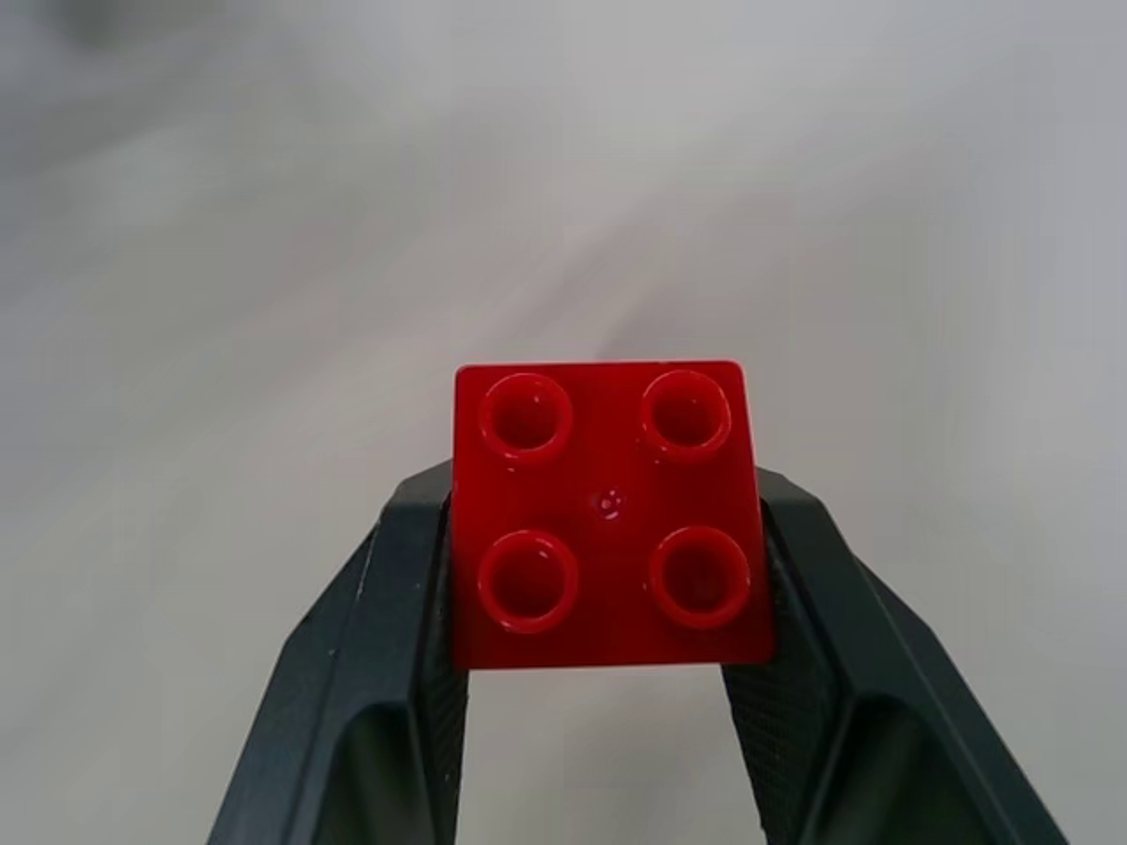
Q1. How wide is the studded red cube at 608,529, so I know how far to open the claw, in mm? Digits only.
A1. 32

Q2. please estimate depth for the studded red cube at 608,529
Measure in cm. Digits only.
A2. 7.2

